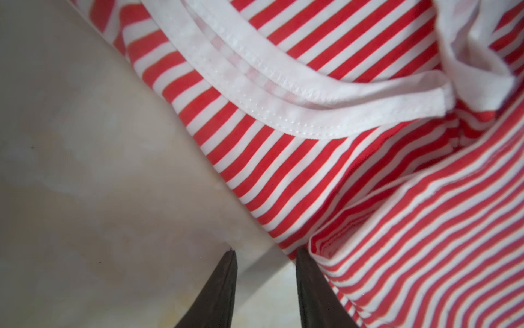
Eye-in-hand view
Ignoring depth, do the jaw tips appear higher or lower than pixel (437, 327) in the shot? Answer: higher
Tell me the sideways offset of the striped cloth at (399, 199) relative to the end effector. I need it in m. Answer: 0.059 m to the right
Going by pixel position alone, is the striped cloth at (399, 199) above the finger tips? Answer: yes
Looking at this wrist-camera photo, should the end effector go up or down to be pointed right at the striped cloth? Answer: up
